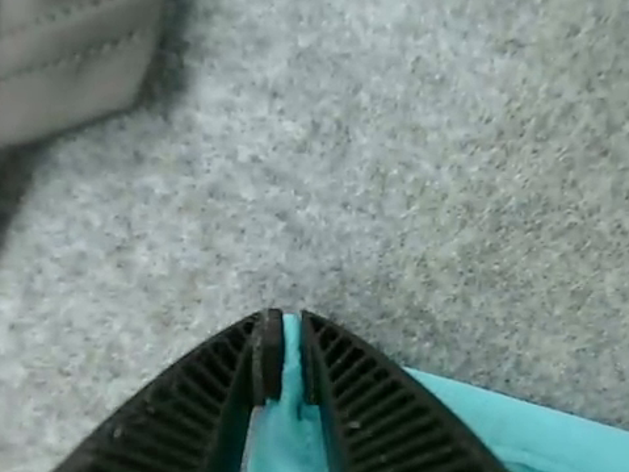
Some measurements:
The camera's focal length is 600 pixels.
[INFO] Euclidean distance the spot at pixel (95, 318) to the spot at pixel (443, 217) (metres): 0.072
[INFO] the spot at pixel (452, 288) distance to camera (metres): 0.125
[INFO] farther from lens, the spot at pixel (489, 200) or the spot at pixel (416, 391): spot at pixel (489, 200)
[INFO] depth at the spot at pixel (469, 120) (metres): 0.117
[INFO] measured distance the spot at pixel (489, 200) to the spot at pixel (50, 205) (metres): 0.086
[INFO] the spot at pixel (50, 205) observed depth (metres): 0.113
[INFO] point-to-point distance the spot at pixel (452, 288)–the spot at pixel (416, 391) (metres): 0.035
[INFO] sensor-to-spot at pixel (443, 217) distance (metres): 0.121
